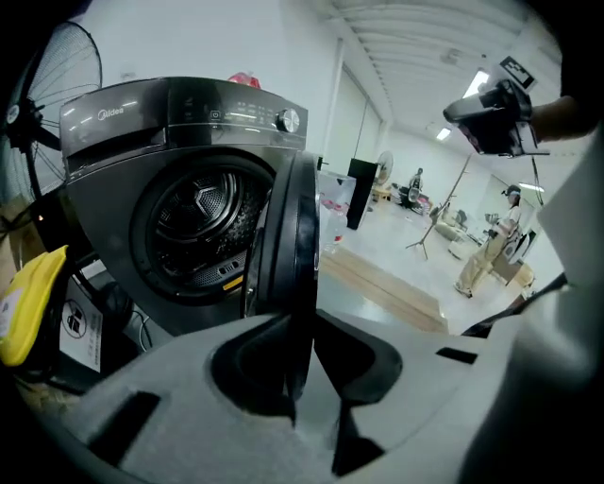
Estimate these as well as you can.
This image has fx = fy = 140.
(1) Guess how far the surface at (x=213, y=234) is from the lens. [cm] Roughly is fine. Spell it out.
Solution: Thirty-nine centimetres
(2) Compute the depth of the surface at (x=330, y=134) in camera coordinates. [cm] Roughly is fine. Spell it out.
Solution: One hundred eighty-seven centimetres
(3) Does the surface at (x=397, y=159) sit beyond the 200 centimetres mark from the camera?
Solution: Yes
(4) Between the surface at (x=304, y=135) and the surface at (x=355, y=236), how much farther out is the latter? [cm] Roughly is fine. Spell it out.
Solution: One hundred sixty-seven centimetres
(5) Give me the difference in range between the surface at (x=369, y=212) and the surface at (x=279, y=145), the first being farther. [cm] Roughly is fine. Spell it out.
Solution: Two hundred seventy-two centimetres
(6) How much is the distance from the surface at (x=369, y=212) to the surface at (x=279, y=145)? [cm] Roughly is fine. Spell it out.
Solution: Three hundred nineteen centimetres
